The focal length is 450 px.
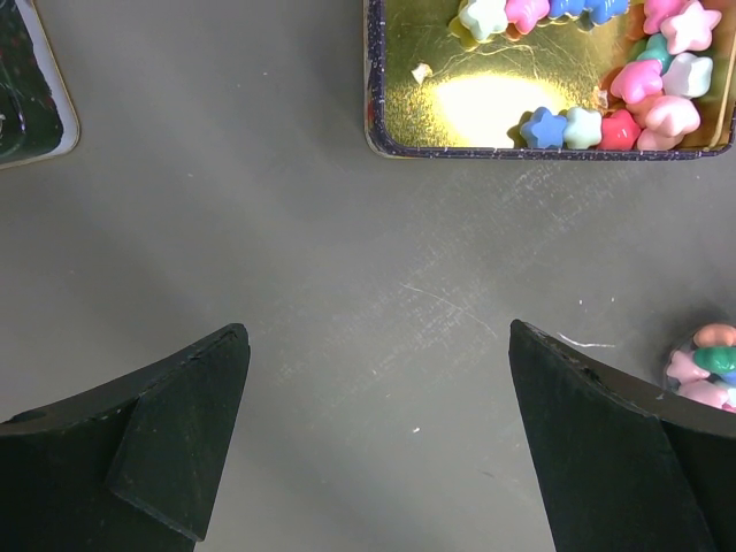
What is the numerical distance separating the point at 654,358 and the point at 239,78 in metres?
0.305

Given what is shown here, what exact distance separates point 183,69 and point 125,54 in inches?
1.10

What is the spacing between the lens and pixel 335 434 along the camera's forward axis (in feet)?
0.924

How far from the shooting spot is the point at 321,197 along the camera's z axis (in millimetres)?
247

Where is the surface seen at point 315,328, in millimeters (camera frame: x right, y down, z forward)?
(-34, 30, 264)

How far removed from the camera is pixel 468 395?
0.285m

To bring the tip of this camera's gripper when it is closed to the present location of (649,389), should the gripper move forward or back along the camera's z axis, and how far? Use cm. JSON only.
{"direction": "back", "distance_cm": 5.9}

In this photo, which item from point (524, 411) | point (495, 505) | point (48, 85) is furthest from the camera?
point (495, 505)

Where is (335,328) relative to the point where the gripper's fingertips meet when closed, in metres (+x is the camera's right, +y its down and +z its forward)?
(-0.024, 0.011, 0.116)

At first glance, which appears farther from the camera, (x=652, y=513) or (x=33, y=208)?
(x=33, y=208)

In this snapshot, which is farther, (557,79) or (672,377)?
(672,377)

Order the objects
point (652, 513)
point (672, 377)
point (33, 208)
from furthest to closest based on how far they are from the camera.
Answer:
point (672, 377) > point (33, 208) > point (652, 513)

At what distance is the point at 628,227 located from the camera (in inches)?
10.64

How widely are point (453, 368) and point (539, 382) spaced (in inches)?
6.40

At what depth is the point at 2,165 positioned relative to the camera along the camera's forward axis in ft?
0.717

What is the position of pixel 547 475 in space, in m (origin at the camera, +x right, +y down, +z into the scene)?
(0.045, 0.051, 0.115)

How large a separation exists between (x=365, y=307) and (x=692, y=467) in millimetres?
209

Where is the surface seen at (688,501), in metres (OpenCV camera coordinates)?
(0.044, 0.032, 0.063)

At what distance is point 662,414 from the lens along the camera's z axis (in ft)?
0.243

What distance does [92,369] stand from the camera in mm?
256

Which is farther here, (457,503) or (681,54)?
(457,503)

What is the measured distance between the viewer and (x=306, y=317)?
0.262 metres

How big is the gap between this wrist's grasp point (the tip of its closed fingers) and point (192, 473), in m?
0.068

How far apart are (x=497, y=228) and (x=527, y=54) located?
93 mm

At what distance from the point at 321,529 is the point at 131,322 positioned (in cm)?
18.1

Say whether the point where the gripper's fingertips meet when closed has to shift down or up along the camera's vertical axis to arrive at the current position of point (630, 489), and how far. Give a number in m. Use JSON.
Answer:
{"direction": "down", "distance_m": 0.018}

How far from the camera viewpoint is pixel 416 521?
0.304 m
